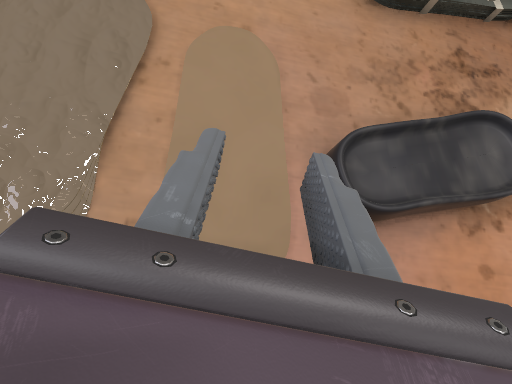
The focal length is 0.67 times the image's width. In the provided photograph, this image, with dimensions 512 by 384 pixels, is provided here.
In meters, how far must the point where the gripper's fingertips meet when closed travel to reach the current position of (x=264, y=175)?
0.136

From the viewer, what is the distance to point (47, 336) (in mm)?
48

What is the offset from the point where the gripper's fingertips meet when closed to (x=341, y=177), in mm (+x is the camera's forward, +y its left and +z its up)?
(109, -68, -4)

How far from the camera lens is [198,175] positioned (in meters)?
0.125

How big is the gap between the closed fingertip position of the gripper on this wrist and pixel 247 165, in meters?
0.136

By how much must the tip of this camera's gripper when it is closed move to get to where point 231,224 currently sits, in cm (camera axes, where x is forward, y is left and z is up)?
(11.5, 2.5, -4.4)

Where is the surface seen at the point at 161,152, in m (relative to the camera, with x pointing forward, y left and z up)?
(0.308, 0.083, 0.035)

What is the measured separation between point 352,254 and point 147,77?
0.942 feet

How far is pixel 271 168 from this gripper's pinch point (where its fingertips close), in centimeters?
14.1

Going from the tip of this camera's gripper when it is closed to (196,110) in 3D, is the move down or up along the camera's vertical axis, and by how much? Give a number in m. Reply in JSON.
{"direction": "up", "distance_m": 0.060}

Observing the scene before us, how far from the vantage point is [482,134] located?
384 mm

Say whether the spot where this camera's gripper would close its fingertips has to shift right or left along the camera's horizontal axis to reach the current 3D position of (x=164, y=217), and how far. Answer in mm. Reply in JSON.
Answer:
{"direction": "left", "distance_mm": 30}

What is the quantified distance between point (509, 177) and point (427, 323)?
15.20 inches

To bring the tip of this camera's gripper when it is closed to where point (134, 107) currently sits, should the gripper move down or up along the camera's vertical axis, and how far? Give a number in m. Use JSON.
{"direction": "up", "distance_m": 0.061}

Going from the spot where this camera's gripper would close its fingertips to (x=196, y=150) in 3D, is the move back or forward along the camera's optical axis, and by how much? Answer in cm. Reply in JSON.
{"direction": "back", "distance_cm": 3.9}

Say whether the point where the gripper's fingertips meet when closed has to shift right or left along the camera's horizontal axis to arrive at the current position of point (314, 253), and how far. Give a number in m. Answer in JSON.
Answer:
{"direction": "right", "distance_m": 0.018}

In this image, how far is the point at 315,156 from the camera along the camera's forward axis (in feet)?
0.575

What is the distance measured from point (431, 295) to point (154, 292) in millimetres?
60

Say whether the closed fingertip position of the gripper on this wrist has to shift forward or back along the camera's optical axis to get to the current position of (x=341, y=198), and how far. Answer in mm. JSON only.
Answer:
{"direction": "back", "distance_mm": 48}

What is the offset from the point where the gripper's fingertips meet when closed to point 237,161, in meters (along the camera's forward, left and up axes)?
(0.135, 0.021, 0.012)
